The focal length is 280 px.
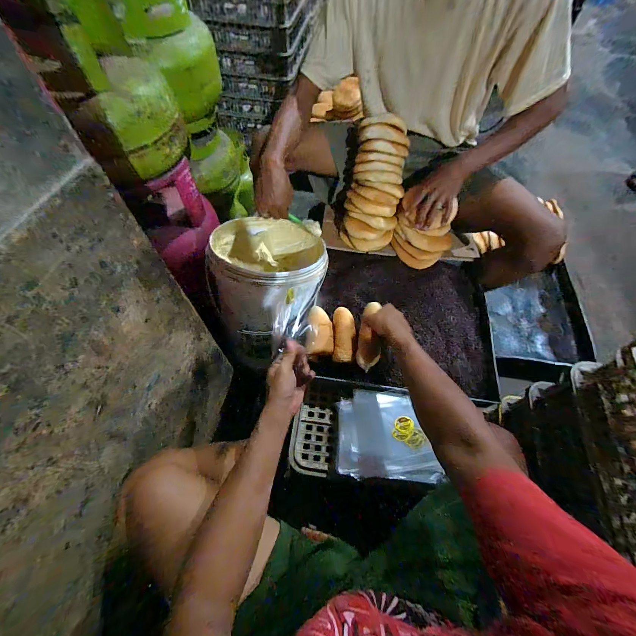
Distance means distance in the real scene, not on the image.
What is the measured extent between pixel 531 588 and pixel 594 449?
403mm

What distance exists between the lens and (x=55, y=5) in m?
0.380

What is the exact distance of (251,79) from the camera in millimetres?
1304

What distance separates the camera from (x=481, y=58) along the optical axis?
1.974 ft

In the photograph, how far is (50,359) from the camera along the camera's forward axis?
11.08 inches

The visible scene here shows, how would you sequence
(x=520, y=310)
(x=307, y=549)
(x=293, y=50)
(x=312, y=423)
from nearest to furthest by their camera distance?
(x=307, y=549)
(x=312, y=423)
(x=520, y=310)
(x=293, y=50)

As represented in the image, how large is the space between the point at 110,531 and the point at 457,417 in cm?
52.6

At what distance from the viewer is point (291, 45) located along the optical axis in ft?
3.973

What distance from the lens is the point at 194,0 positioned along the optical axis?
1098 mm

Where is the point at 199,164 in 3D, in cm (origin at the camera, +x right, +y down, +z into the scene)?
(-34.8, -44.9, 83.3)

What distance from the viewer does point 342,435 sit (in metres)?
0.622

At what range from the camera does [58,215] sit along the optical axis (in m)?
0.264

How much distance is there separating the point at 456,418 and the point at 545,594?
0.642 ft

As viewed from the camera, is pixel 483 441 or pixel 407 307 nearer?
pixel 483 441

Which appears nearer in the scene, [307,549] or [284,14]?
[307,549]

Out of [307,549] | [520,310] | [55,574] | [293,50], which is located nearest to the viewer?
[55,574]

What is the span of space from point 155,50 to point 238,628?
0.993m

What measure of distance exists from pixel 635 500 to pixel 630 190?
187.7 centimetres

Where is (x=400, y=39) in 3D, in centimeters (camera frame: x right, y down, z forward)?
(18.6, -63.0, 64.5)

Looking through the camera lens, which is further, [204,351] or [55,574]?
[204,351]

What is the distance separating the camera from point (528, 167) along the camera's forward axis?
5.053 ft

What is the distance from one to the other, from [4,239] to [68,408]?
185mm

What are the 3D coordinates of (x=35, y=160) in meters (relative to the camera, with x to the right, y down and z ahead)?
(-0.239, -0.133, 0.240)
